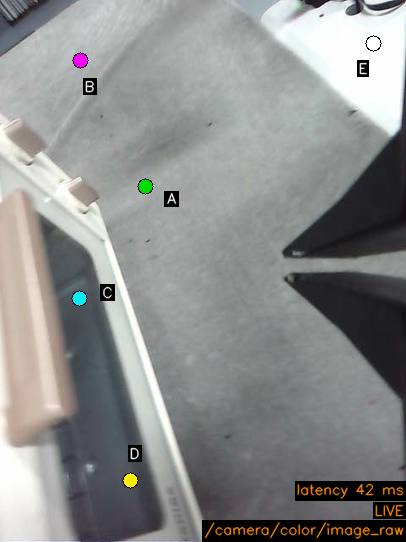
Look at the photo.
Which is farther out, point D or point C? point C
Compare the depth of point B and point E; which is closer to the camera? point E
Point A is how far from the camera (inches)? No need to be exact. 18
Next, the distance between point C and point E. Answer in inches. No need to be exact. 17
